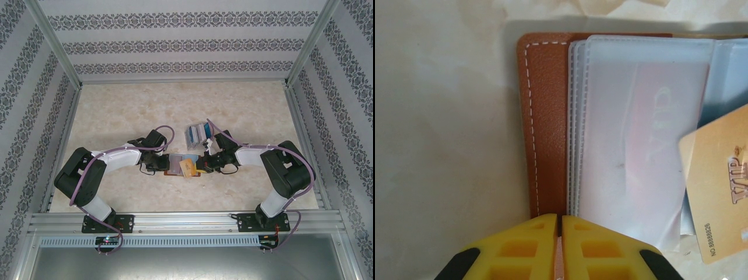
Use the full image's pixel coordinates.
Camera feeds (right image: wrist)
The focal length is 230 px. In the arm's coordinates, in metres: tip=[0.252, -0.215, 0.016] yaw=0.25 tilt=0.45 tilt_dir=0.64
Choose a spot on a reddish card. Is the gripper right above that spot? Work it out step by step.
Reddish card: at (655, 116)
Going straight down, the gripper lands at: (555, 220)
Error right in the image: about 0.035 m
Error up in the image: about 0.045 m
Image right, in the arm's axes = (cos(yaw), sin(yaw)) = (cos(0.25), sin(0.25)) = (0.969, 0.247)
Image up, in the arm's axes = (-sin(yaw), cos(yaw)) = (-0.247, 0.969)
Move = error right * image right + error up * image up = 0.035 * (0.969, 0.247) + 0.045 * (-0.247, 0.969) = (0.023, 0.052) m
Goal = tip + move = (0.252, -0.215) + (0.023, 0.052) = (0.275, -0.163) m
Distance to move = sqrt(0.023^2 + 0.052^2) = 0.057 m
Lined up (within 0.02 m)? 0.057 >= 0.02, so no
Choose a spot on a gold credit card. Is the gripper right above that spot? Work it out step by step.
Gold credit card: at (719, 186)
Going straight down, the gripper lands at: (555, 220)
Error right in the image: about 0.078 m
Error up in the image: about 0.009 m
Image right, in the arm's axes = (cos(yaw), sin(yaw)) = (cos(0.25), sin(0.25)) = (0.969, 0.247)
Image up, in the arm's axes = (-sin(yaw), cos(yaw)) = (-0.247, 0.969)
Move = error right * image right + error up * image up = 0.078 * (0.969, 0.247) + 0.009 * (-0.247, 0.969) = (0.073, 0.028) m
Goal = tip + move = (0.252, -0.215) + (0.073, 0.028) = (0.325, -0.187) m
Distance to move = sqrt(0.073^2 + 0.028^2) = 0.078 m
Lined up (within 0.02 m)? 0.078 >= 0.02, so no
